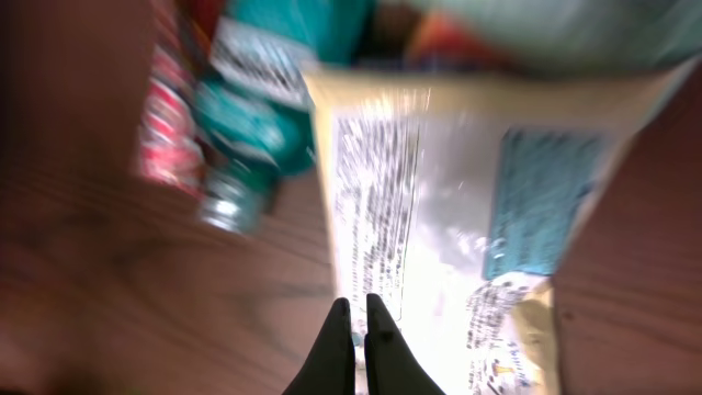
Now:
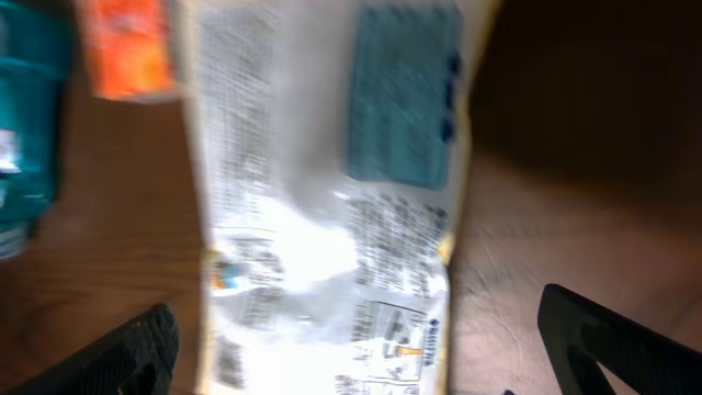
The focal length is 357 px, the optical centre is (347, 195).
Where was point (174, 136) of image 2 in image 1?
hidden
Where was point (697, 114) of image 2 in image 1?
out of view
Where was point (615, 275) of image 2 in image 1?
out of view
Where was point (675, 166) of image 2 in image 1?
out of view
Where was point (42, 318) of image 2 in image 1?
[158, 254]
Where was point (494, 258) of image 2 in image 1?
out of view
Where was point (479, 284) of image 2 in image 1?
out of view
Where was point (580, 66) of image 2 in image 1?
out of view
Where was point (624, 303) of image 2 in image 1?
out of view
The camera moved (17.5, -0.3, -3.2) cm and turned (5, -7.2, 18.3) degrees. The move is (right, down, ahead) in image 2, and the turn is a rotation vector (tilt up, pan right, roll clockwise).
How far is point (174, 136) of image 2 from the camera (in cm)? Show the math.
Same point in image 1: hidden, so can't triangulate
Estimated depth ~ 20.9 cm
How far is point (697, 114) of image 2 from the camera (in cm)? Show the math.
Same point in image 1: out of view, so can't triangulate
Estimated depth ~ 12.0 cm
